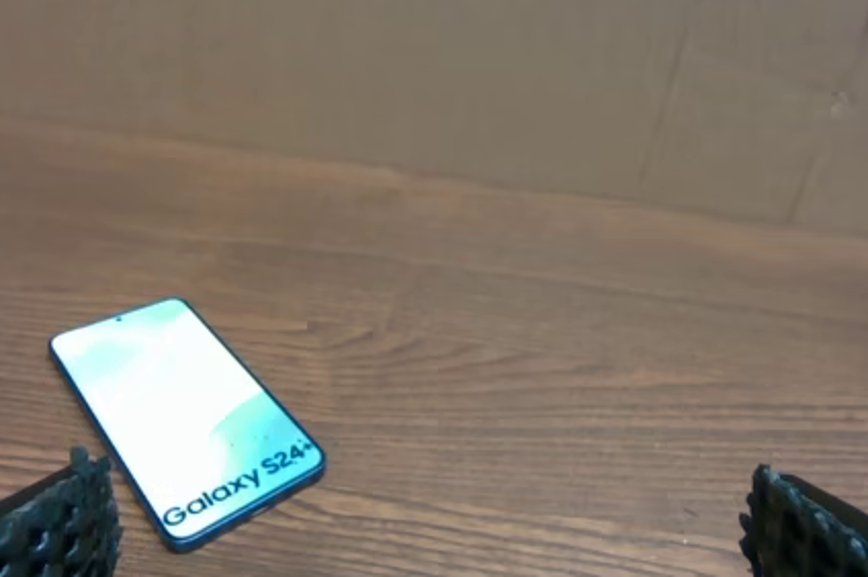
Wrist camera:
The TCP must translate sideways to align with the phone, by 102 mm to the left.
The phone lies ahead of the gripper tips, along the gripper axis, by 163 mm.
